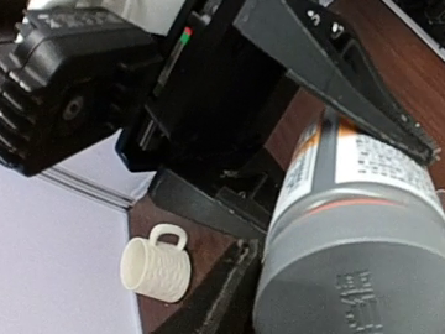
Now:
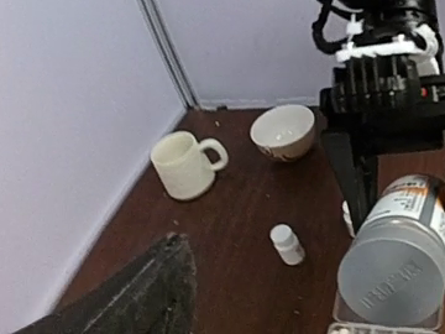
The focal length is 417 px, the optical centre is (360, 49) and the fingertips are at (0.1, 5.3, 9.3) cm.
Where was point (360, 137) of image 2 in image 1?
[198, 155]
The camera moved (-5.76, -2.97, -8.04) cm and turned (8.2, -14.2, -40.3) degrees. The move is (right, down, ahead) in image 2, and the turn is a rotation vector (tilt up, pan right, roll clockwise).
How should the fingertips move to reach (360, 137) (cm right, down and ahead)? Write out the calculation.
In image 1: (198, 155)
Lens distortion: too large to triangulate
Depth by eye ~ 26.2 cm
Right of the camera = (x - centre x) * depth / focal length = (360 - 360) * 26.2 / 417 = 0.0 cm
Down from the camera = (y - centre y) * depth / focal length = (137 - 49) * 26.2 / 417 = 5.5 cm
Offset = (right, down, depth) - fingertips = (0.0, 5.5, 26.2) - (0.1, 5.3, 9.3) = (-0.1, 0.2, 16.9) cm
Is that point where the fingertips would close? no
